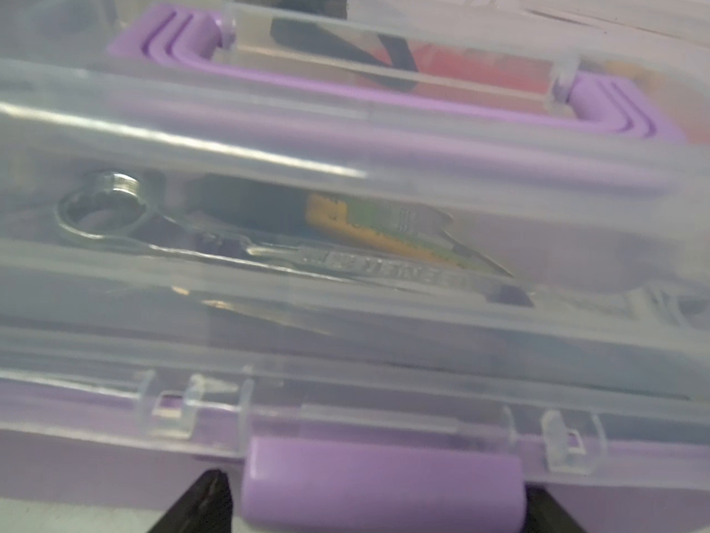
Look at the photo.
**Question:** Find the distance between the surface at 56,135 and the camera.
**Answer:** 6.8 centimeters.

**Question:** Find the distance between the surface at 353,464 and the camera.
**Answer:** 6.9 centimeters.

**Question:** Find the distance between the surface at 169,137 and the camera.
**Answer:** 6.8 centimeters.

**Question:** Find the distance between the surface at 244,483 and the camera.
**Answer:** 6.9 centimeters.

**Question:** Find the distance between the surface at 213,486 and the camera.
**Answer:** 8.5 centimeters.

**Question:** Find the distance between the surface at 370,529 and the camera.
**Answer:** 7.1 centimeters.

**Question:** Could you work out the distance between the surface at 213,486 and the surface at 370,529?
**Answer:** 3.8 centimeters.

**Question:** Say how far the surface at 244,483 is from the surface at 353,464.
**Answer:** 2.1 centimeters.

